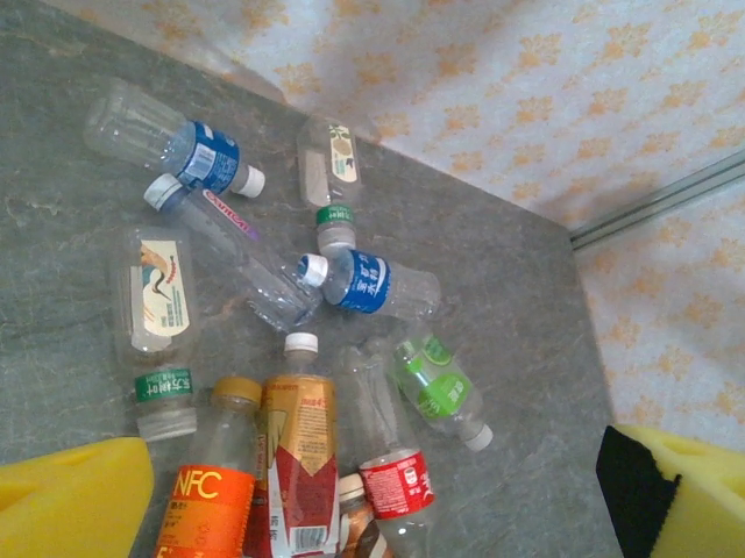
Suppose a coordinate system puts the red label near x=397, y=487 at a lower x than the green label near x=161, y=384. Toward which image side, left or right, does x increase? Left
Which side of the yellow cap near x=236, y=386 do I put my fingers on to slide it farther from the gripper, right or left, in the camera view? Right
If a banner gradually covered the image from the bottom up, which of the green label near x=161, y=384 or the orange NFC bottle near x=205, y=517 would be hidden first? The orange NFC bottle
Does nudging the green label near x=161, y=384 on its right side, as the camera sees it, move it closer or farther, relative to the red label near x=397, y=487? Farther
